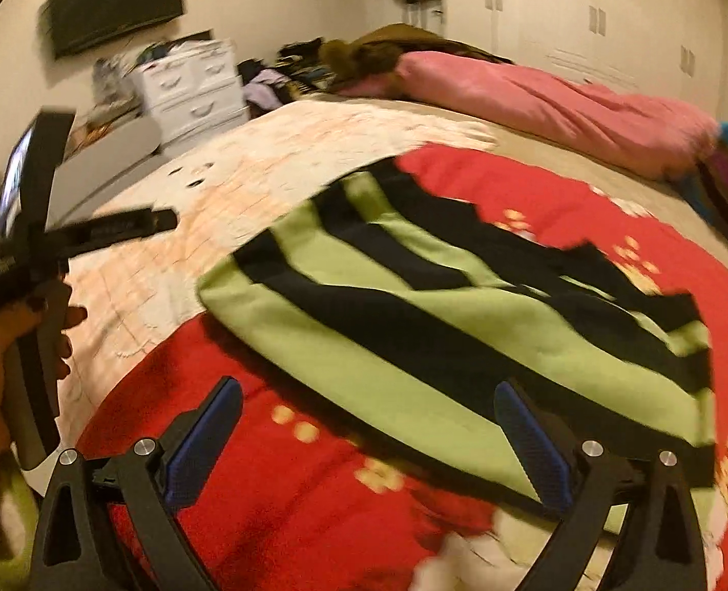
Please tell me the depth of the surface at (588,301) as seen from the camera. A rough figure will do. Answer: 187 millimetres
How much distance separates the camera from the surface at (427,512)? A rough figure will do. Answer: 146 millimetres
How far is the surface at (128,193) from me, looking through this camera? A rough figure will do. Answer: 522 millimetres
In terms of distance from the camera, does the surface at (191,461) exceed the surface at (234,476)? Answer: no
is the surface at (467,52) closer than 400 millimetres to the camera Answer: no
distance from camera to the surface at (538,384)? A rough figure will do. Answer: 165 millimetres
